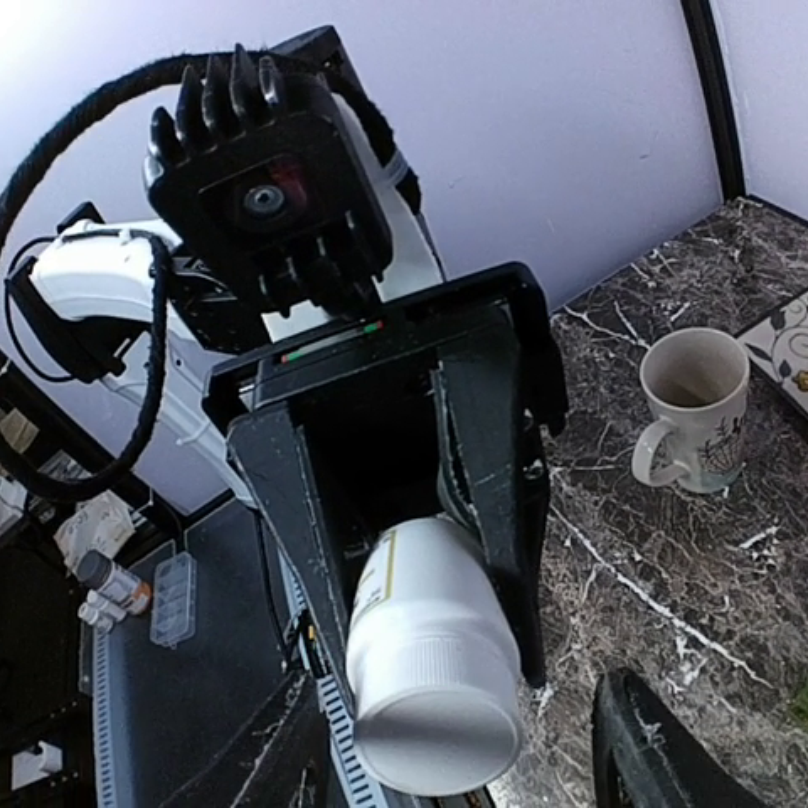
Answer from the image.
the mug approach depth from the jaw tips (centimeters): 37.8
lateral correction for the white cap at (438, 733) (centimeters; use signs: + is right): -0.4
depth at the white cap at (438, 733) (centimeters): 8.1
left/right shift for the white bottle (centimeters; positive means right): -0.5
